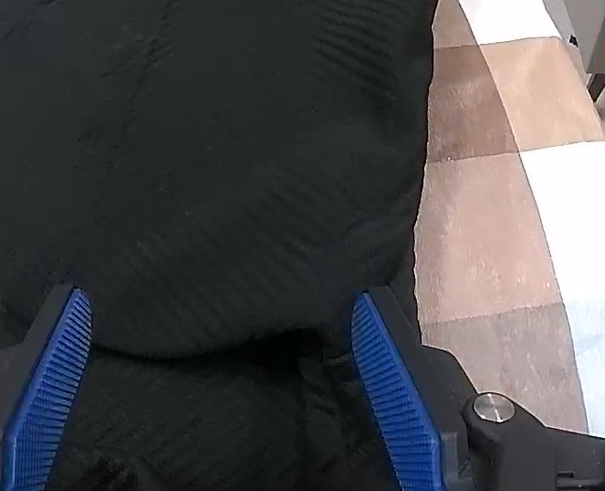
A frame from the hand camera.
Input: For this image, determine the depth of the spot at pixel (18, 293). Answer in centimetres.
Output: 20.5 centimetres
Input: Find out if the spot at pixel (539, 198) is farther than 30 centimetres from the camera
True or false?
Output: false
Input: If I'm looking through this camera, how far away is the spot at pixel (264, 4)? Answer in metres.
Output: 0.271 metres
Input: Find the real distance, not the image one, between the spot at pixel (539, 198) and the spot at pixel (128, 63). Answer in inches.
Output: 8.1 inches
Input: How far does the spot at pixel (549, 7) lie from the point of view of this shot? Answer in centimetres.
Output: 92.5 centimetres
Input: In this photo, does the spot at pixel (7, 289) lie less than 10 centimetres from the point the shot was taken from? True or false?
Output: false
